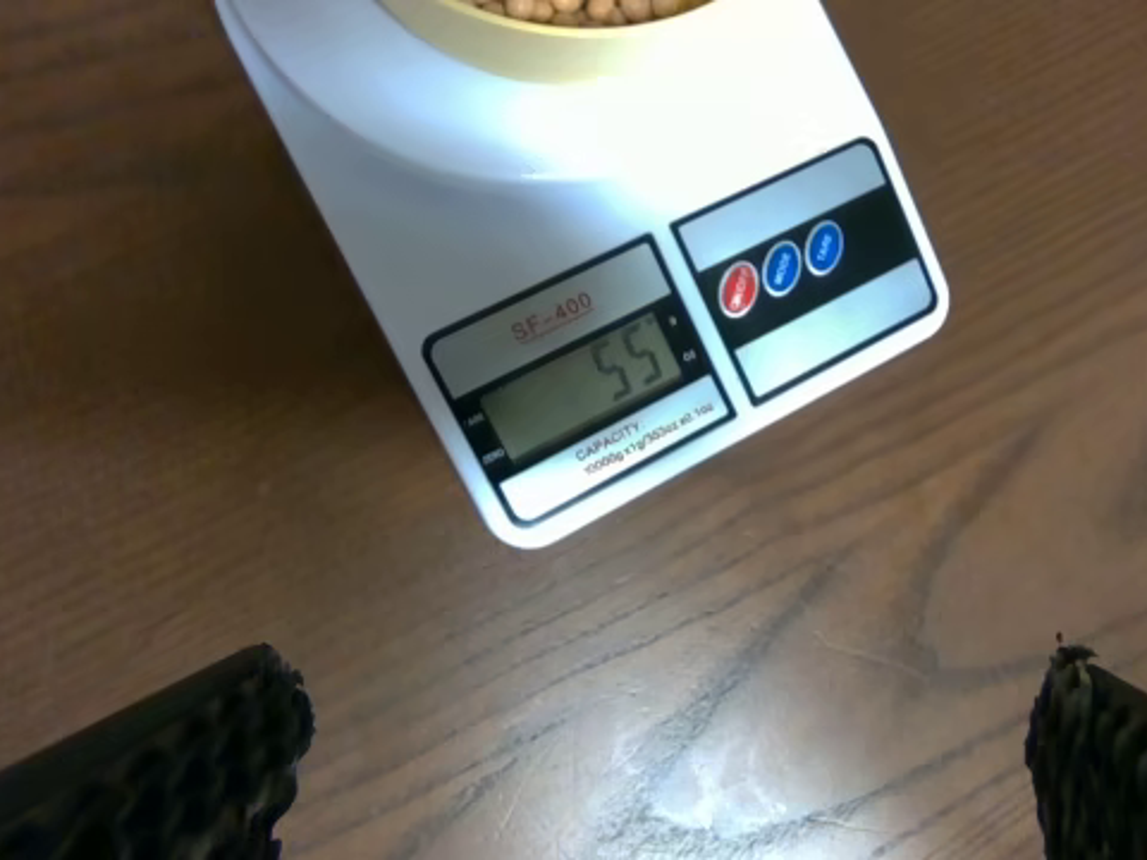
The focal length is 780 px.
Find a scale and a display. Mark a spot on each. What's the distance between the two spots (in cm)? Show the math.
Scale: at (634, 240), depth ≈ 20.8 cm
Display: at (591, 383), depth ≈ 20.6 cm
Gap in the image plane ≈ 4.0 cm
Depth gap = 20.8 − 20.6 = 0.2 cm
Distance = √(gap in the image plane² + depth gap²) = √(4.0² + 0.2²) = 4.0 cm
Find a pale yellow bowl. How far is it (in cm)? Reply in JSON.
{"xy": [517, 48], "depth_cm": 15.3}
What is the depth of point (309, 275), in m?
0.210
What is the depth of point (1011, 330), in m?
0.256
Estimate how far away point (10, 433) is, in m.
0.193
